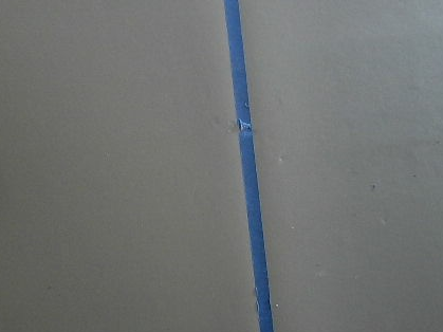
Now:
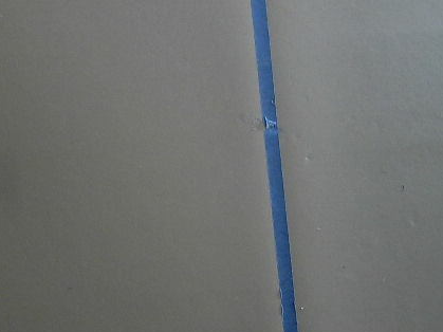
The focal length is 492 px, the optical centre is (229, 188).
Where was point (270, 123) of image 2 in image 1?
[244, 125]
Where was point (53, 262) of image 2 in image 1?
[32, 262]
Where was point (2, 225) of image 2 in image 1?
out of view
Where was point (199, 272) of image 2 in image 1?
[176, 270]
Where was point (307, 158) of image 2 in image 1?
[280, 158]
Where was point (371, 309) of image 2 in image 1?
[344, 305]
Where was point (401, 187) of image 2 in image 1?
[371, 187]
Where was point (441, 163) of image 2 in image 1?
[410, 163]
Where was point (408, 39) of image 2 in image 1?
[376, 44]
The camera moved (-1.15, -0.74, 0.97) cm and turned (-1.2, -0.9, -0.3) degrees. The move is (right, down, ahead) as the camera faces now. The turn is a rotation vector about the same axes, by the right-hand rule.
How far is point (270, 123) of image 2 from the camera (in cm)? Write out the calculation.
Same point in image 1: (244, 125)
Lens distortion: small
Corrected for the turn = (244, 125) rotated by (1.2, 0.9, 0.3) degrees = (252, 115)
Parallax in x = 252 - 270 = -18 px
Pixels from centre = 252 - 229 = 23 px
Depth = (focal length * move right - pixels from centre * move ahead) / parallax = (492 * (-1.15) - 23 * 0.97) / (-18) = (-565.8 - 22.31) / (-18) = -588.11 / (-18) = 32.7 cm
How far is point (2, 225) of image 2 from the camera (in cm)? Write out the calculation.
Same point in image 1: out of view, so can't triangulate
Estimated depth ~ 33.5 cm
